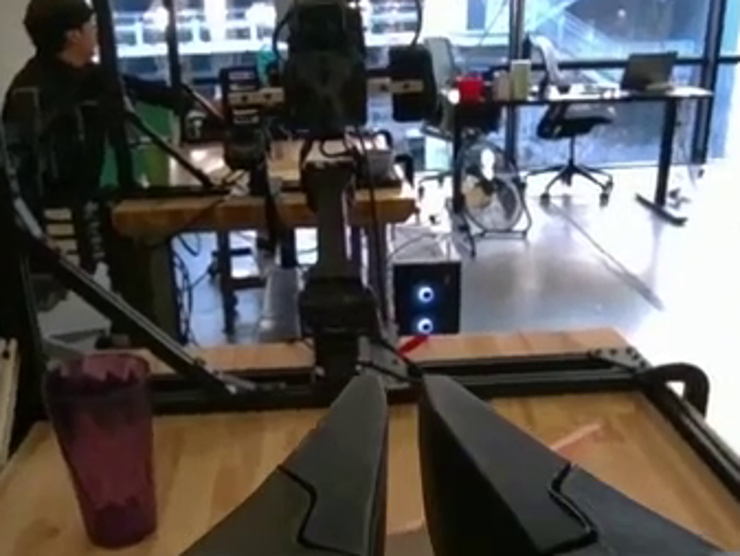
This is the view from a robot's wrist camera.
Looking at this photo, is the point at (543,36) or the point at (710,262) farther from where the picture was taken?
The point at (543,36) is more distant.
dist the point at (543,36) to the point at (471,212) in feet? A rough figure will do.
4 ft
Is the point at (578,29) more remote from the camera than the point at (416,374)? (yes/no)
Yes.
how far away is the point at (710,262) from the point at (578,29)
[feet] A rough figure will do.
My estimate is 6 ft.
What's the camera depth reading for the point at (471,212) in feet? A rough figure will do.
Roughly 14 ft from the viewpoint.
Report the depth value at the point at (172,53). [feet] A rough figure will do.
Close to 13 ft.
